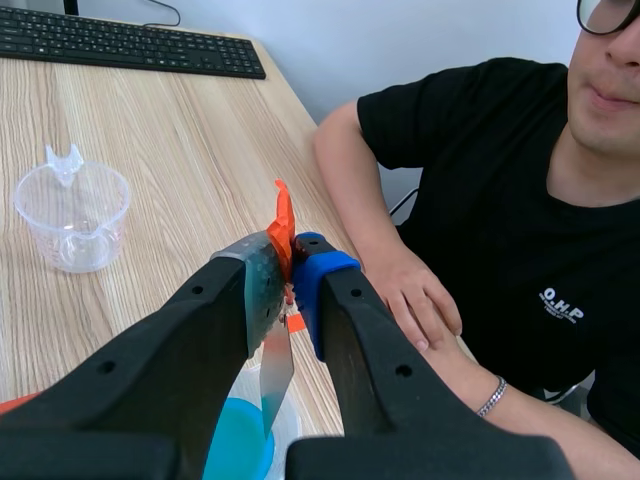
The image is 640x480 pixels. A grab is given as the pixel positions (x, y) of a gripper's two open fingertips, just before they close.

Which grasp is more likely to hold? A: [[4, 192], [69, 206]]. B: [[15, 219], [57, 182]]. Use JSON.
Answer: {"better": "A", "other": "too_narrow"}

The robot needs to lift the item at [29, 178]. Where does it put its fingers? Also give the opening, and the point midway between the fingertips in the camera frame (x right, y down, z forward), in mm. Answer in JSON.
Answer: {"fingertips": [[95, 215], [154, 219]], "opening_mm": 55, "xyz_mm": [-203, -21, 395]}

